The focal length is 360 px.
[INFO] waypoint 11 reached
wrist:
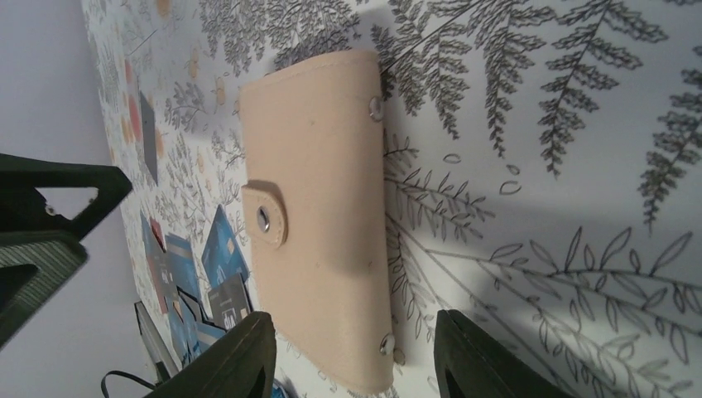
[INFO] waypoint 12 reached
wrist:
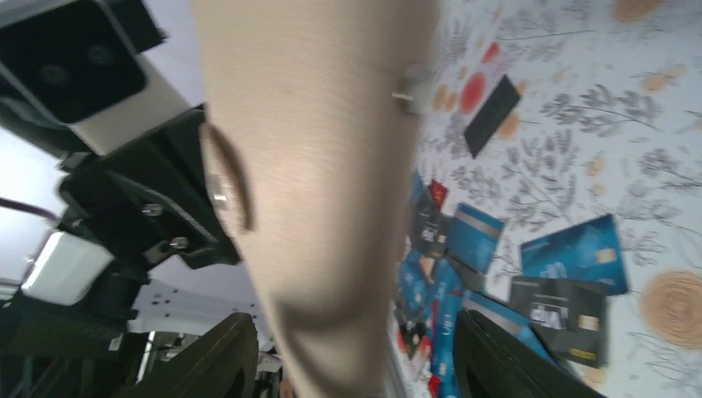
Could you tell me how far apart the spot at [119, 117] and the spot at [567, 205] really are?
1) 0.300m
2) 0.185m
1)
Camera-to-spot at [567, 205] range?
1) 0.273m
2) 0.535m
1)
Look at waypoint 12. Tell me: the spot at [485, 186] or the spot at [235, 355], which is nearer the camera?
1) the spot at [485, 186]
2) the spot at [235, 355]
2)
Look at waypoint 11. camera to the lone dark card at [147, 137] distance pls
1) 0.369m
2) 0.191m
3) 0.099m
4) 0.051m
1)
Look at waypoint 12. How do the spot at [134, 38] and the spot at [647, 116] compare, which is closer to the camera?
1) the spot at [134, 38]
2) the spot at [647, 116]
1)
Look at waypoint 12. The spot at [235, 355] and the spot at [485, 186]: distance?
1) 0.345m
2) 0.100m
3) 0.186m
1)
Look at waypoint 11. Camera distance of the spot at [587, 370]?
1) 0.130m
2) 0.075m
2)
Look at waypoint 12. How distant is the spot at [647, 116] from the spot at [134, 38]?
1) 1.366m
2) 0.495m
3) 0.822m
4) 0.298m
4)
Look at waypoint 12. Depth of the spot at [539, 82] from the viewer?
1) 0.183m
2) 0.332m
2)
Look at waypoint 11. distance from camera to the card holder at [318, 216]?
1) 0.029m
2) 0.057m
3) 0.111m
3)
